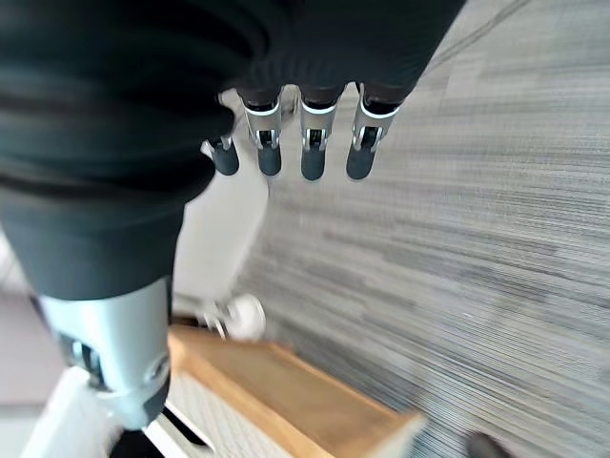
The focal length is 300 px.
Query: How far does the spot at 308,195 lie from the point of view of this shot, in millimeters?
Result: 919 millimeters
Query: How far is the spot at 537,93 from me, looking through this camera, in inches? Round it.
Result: 25 inches
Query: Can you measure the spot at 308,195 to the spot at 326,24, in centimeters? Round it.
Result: 86 centimeters
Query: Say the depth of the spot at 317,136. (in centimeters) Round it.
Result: 16 centimeters
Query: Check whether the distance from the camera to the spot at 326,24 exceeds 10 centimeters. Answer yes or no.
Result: No
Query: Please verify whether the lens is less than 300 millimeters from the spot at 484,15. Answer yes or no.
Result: No
